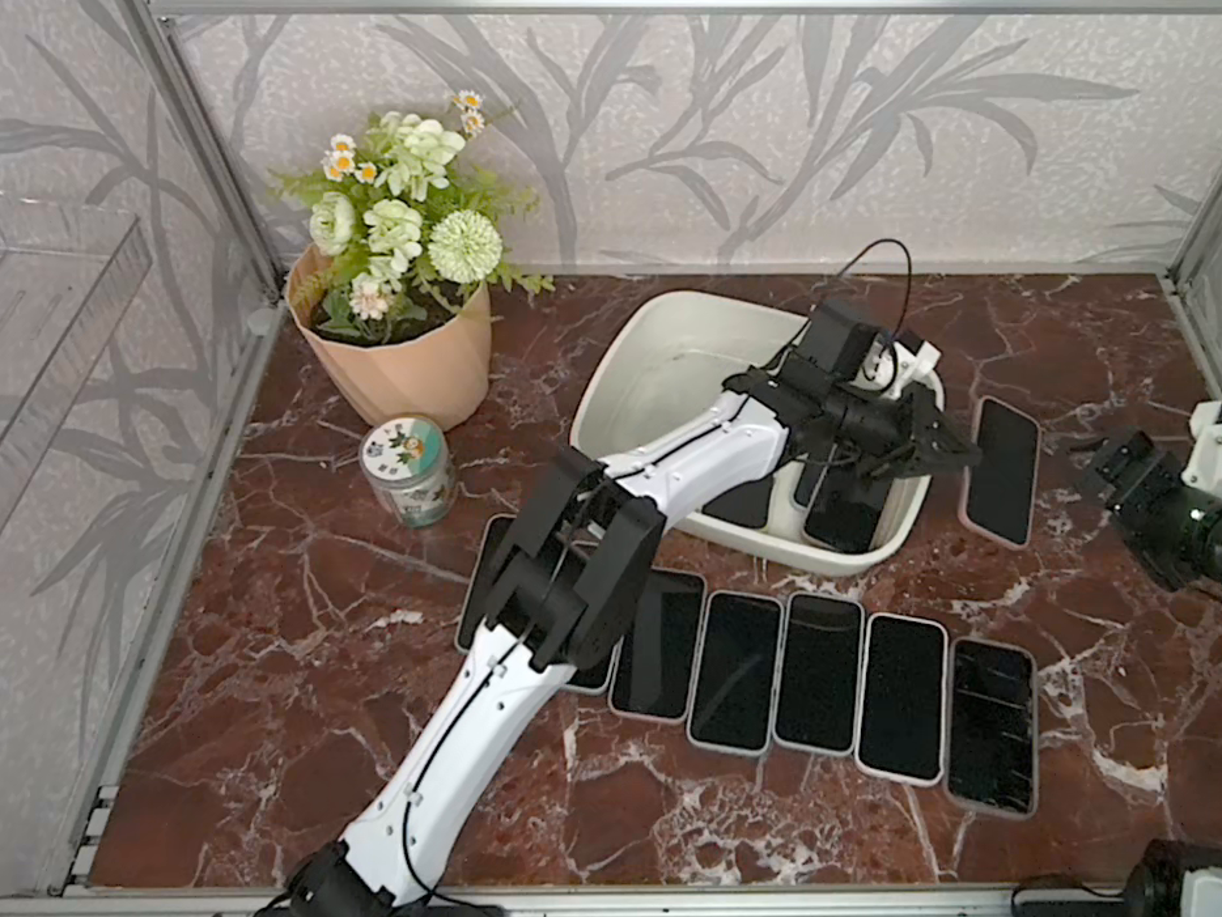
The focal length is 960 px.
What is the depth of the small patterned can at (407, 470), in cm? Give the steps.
True size: about 10.8 cm
Edge pixels: (407, 416), (407, 523)
Size in pixels = 523 - 416 = 107 px
Depth = focal length * true size / size in pixels = 960 * 10.8 / 107 = 96.9 cm
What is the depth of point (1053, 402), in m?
1.104
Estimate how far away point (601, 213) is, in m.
1.204
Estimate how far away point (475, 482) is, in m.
1.034
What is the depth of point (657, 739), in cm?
86.2
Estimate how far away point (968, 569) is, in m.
0.970
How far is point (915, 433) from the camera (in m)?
0.857
